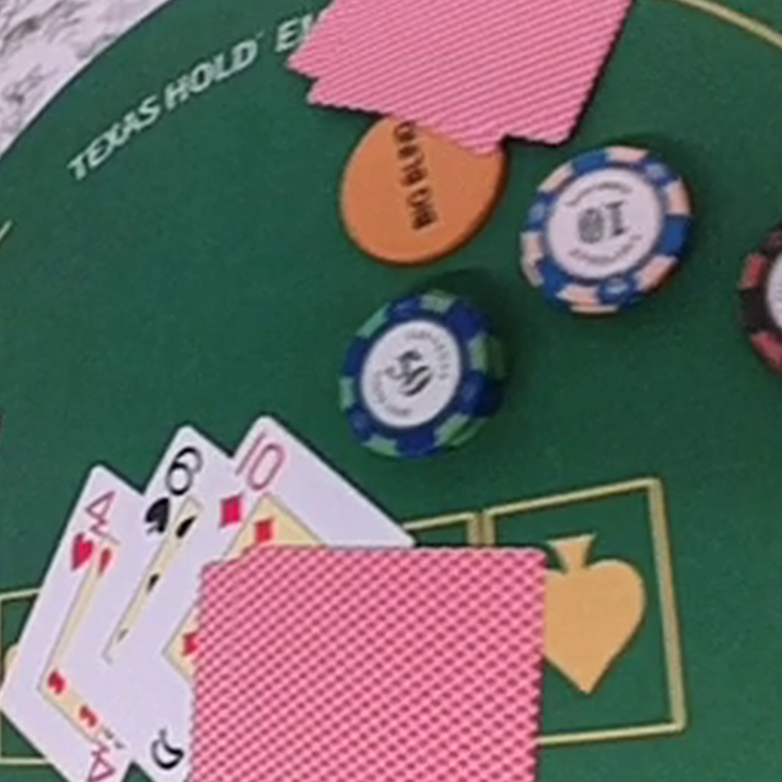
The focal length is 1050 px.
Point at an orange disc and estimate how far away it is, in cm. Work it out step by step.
Pixel: (416, 193)
Opposite edges: (396, 265), (436, 136)
Span in pixels = sqrt((436 - 396)**2 + (265 - 136)**2) = 135 px
True span ~ 3.7 cm
Depth = focal length * true span / span in pixels = 1050 * 3.7 / 135 = 28.8 cm
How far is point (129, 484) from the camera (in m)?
0.31
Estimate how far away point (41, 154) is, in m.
0.37
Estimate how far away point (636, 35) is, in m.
0.26
